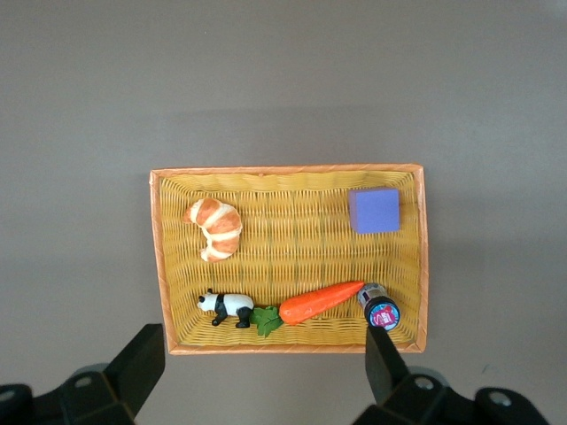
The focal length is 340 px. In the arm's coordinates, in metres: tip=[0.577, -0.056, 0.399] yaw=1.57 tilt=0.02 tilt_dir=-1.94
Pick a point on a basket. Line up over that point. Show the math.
Basket: pixel (299, 247)
Spot straight below the gripper: (285, 234)
Offset right in the image ≈ 0.023 m
Offset up in the image ≈ -0.022 m
Image right, in the arm's axes = (cos(yaw), sin(yaw)) = (cos(1.57), sin(1.57)) = (0.001, 1.000)
Image up, in the arm's axes = (-sin(yaw), cos(yaw)) = (-1.000, 0.001)
Move = offset right × image right + offset up × image up = 0.023 × (0.001, 1.000) + (-0.022) × (-1.000, 0.001) = (0.022, 0.023) m
Target = tip + move = (0.577, -0.056) + (0.022, 0.023) = (0.599, -0.033) m
Length of the move = √(0.022² + 0.023²) = 0.032 m
Lined up already (within 0.02 m)? 0.032 ≥ 0.02, so no
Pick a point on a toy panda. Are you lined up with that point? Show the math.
Toy panda: pixel (225, 305)
Spot straight below the gripper: (285, 234)
Offset right in the image ≈ -0.097 m
Offset up in the image ≈ -0.109 m
Image right, in the arm's axes = (cos(yaw), sin(yaw)) = (cos(1.57), sin(1.57)) = (0.001, 1.000)
Image up, in the arm's axes = (-sin(yaw), cos(yaw)) = (-1.000, 0.001)
Move = offset right × image right + offset up × image up = -0.097 × (0.001, 1.000) + (-0.109) × (-1.000, 0.001) = (0.109, -0.097) m
Target = tip + move = (0.577, -0.056) + (0.109, -0.097) = (0.686, -0.153) m
Length of the move = √(0.109² + (-0.097)²) = 0.146 m
Lined up (within 0.02 m)? 0.146 ≥ 0.02, so no
